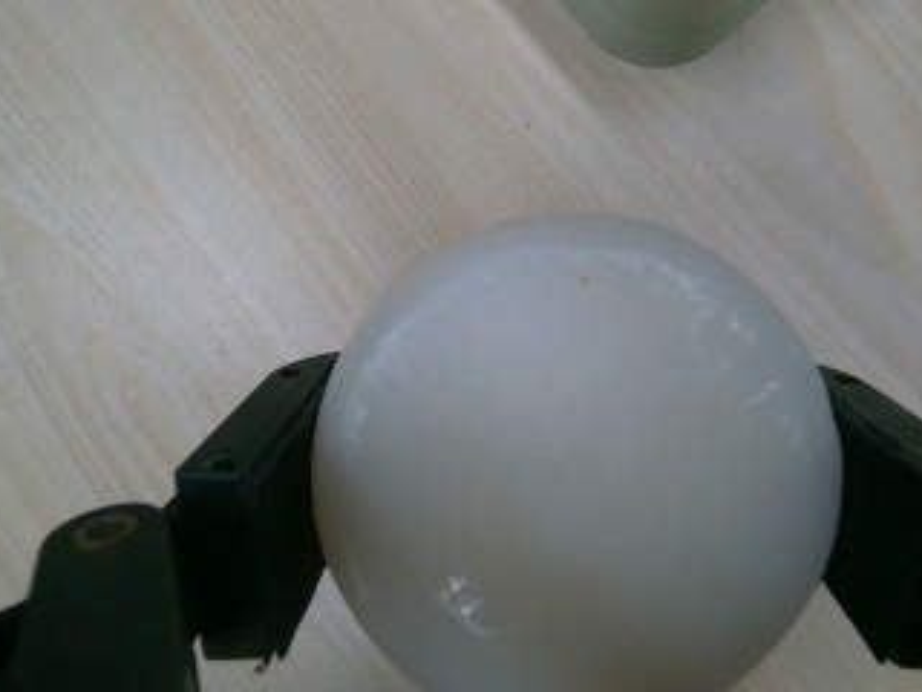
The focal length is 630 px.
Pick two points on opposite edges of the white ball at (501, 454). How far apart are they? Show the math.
True size ≈ 6.4 cm
Endpoints: (315, 454), (837, 454)
Size in pixels = 837 - 315 = 522 px
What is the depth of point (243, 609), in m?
0.069
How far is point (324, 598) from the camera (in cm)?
15.4
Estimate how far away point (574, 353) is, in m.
0.070
